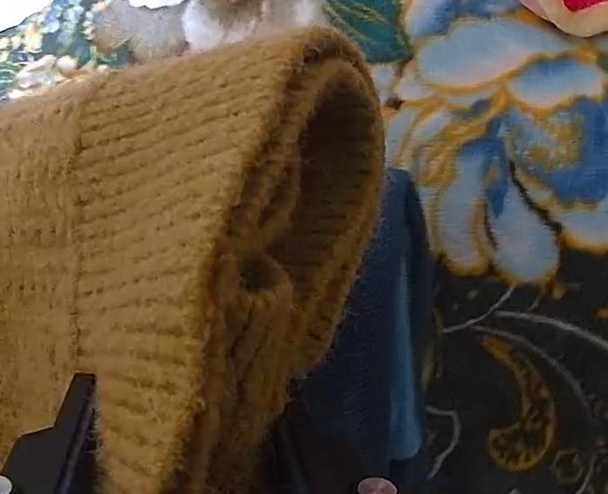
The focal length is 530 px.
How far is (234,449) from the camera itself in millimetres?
98

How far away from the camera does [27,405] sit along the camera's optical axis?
121 mm

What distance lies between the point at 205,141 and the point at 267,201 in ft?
0.062

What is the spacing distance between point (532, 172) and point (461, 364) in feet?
0.312

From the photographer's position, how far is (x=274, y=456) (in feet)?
0.334

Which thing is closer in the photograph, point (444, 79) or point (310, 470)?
point (310, 470)

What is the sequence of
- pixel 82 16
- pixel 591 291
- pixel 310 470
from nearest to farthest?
pixel 310 470 < pixel 591 291 < pixel 82 16

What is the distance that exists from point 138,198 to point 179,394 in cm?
4.8

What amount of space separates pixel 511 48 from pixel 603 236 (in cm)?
10.4

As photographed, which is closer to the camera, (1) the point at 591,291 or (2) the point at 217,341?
(2) the point at 217,341

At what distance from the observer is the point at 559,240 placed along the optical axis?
23.0 cm

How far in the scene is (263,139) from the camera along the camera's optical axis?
0.100 metres

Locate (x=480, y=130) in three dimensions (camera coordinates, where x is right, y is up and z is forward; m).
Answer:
(0.090, 0.056, 0.252)

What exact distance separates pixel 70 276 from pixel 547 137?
8.71 inches

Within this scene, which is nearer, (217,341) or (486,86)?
(217,341)

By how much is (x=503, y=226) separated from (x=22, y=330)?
207mm

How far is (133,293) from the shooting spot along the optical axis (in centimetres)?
10.4

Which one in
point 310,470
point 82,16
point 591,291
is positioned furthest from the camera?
point 82,16

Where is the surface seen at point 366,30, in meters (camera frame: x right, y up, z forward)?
(0.040, 0.121, 0.284)

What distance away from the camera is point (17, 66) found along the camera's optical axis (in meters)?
0.398

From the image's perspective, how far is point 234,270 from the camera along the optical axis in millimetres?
97

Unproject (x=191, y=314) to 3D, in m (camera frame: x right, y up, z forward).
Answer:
(-0.019, -0.012, 0.091)

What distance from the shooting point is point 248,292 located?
0.100 m
